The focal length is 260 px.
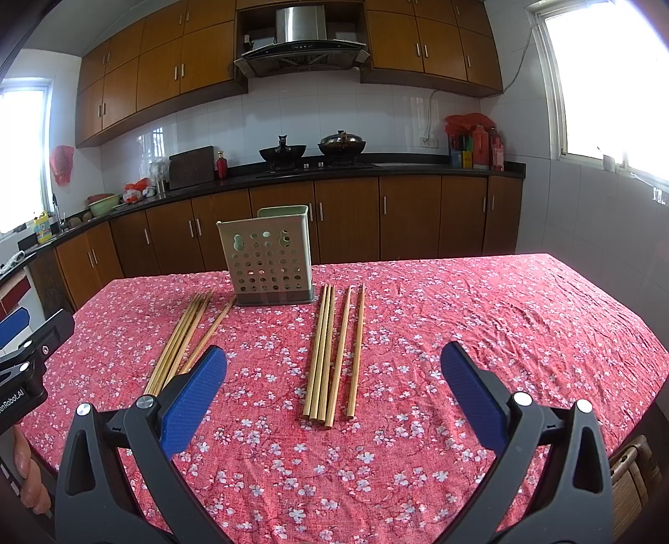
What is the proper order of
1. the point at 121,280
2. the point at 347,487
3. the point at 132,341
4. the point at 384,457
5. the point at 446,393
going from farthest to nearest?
the point at 121,280 > the point at 132,341 > the point at 446,393 > the point at 384,457 > the point at 347,487

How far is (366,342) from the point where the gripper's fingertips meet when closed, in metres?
0.19

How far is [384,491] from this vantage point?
0.14 metres

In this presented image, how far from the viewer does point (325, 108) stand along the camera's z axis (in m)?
1.69

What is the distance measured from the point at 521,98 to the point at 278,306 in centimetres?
214.9

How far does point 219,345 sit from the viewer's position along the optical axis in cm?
31.3

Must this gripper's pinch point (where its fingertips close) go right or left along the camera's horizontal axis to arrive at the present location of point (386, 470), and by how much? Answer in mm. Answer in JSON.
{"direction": "right", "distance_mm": 41}

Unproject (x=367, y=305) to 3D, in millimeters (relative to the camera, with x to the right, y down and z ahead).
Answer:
(51, 50, 391)

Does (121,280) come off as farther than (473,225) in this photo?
No

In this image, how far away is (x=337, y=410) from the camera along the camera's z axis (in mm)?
222

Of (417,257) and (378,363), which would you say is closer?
(378,363)

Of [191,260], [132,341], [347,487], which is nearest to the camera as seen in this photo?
[347,487]

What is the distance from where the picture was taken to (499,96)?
4.642 feet

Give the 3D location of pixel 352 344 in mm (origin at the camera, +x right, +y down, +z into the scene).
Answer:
(22, 89, 310)

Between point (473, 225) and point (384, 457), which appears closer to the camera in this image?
point (384, 457)

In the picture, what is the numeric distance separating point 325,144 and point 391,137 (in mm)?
648

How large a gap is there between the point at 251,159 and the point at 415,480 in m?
2.07

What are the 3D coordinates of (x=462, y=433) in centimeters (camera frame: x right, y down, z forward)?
(11.5, 14.5, 17.8)

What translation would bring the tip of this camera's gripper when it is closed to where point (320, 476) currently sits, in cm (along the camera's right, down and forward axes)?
(-1.2, 12.6, 2.9)

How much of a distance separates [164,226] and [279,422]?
5.355ft

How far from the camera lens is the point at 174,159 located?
5.418 ft

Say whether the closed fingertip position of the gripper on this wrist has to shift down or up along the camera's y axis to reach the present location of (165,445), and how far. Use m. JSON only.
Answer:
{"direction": "down", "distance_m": 0.017}

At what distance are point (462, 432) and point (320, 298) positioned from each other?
0.29m

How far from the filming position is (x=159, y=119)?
154.3cm

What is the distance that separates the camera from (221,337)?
0.33 meters

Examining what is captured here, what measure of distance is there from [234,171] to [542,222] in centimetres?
231.8

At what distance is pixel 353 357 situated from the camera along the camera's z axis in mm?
287
